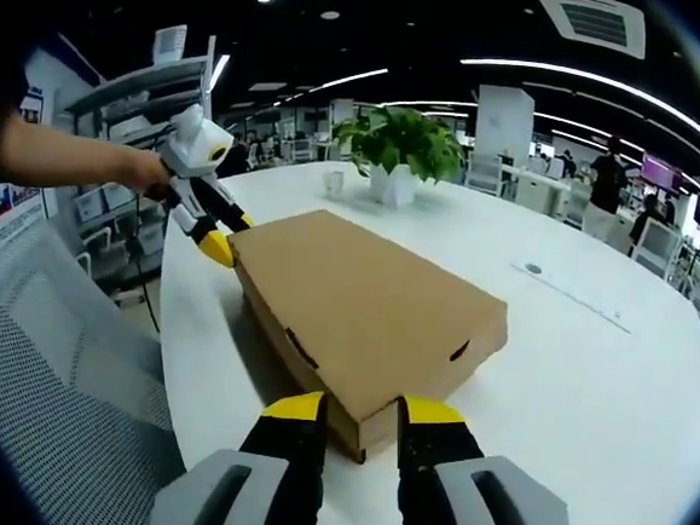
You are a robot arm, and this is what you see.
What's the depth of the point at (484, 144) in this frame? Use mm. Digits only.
4430

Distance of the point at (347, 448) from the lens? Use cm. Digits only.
15.5

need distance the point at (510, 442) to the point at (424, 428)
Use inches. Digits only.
6.5

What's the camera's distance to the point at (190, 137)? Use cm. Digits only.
22.2

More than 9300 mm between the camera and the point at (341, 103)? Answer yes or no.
no

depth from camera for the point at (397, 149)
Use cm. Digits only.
58.6

